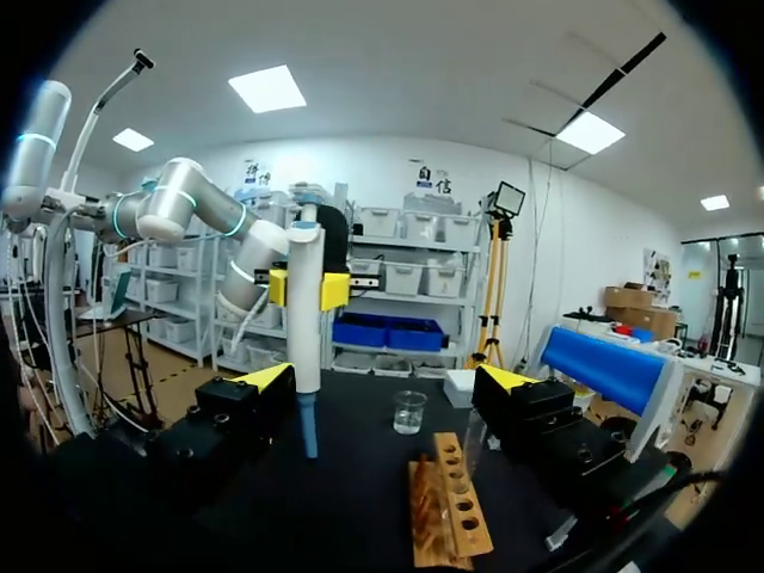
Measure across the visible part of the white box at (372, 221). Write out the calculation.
Actual size ≈ 27.8 cm
Edge pixels: (360, 221), (396, 223)
Size in pixels = √((396 - 360)² + (223 - 221)²) = 36 px
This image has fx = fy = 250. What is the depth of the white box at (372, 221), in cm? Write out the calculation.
Distance from the camera = focal length · actual size / size in pixels = 250 · 27.8 / 36 = 193.1 cm
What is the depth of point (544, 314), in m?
2.427
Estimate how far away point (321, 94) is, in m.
1.752
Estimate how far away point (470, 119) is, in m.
1.969
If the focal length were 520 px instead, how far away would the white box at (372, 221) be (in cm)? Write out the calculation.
Distance from the camera = focal length · actual size / size in pixels = 520 · 27.8 / 36 = 401.6 cm
